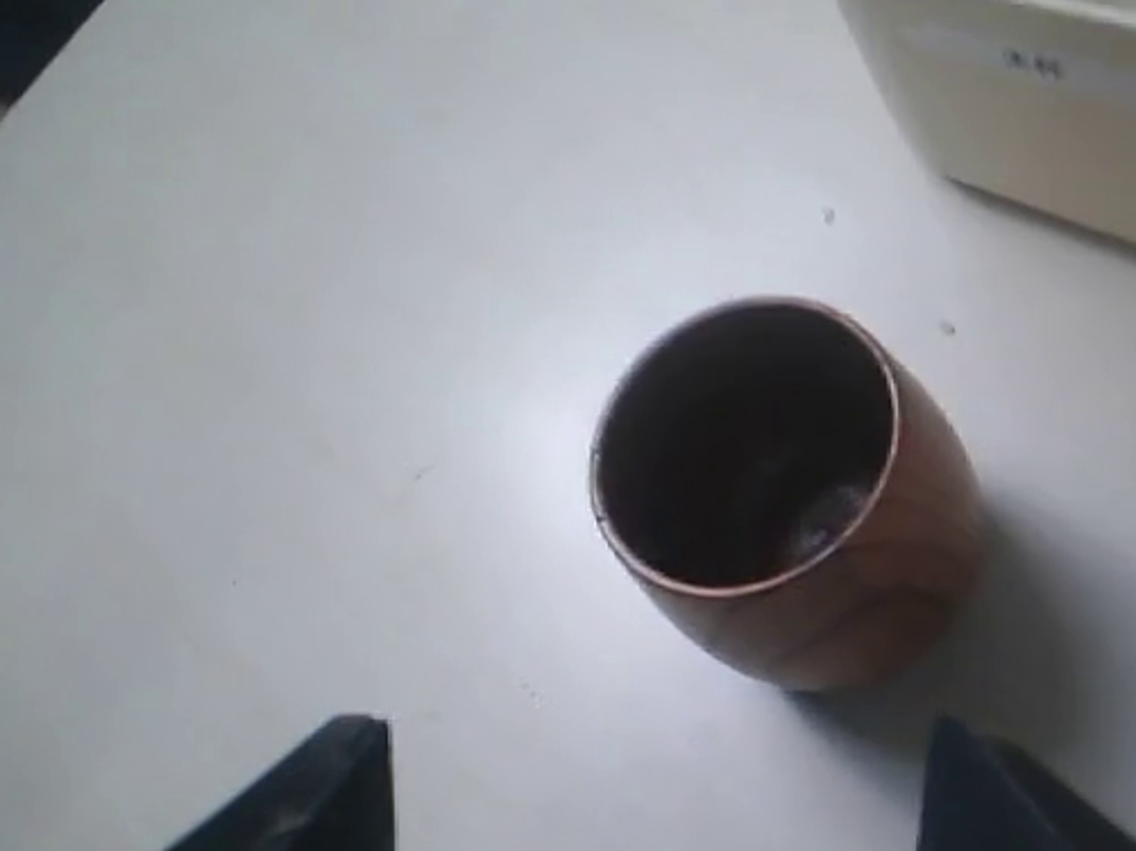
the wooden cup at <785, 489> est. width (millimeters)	85
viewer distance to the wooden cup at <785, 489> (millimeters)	282
